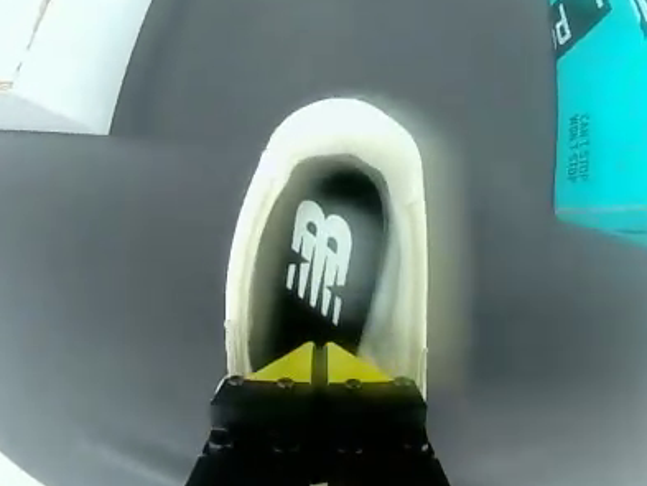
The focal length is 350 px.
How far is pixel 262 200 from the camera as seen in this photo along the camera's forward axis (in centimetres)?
12.6

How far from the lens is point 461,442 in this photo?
0.220m

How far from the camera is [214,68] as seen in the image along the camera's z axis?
0.651ft

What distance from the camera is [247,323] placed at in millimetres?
126

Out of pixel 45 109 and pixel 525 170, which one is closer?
pixel 45 109

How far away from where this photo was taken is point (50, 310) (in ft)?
0.680

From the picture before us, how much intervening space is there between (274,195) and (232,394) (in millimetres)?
73

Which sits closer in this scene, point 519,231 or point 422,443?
point 422,443

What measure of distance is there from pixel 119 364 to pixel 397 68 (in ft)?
0.924

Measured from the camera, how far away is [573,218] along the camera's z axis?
0.648 ft

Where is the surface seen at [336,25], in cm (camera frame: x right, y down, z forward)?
(0.9, -14.3, 19.8)

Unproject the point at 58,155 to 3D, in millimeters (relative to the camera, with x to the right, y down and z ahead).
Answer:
(-199, -61, 199)

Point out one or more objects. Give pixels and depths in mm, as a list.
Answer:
- insole (321, 254): 140 mm

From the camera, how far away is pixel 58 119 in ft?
0.527

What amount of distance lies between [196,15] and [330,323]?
219 millimetres

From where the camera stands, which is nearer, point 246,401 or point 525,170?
point 246,401

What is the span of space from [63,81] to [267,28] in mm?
135

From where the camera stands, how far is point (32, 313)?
0.681 ft
